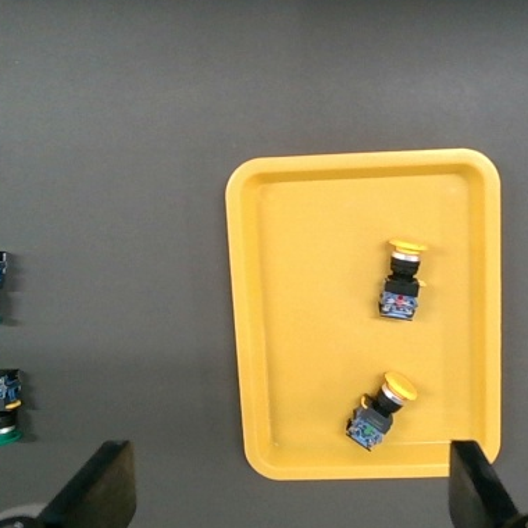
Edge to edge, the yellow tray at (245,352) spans 10.6 in.
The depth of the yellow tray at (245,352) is 21.6 in.
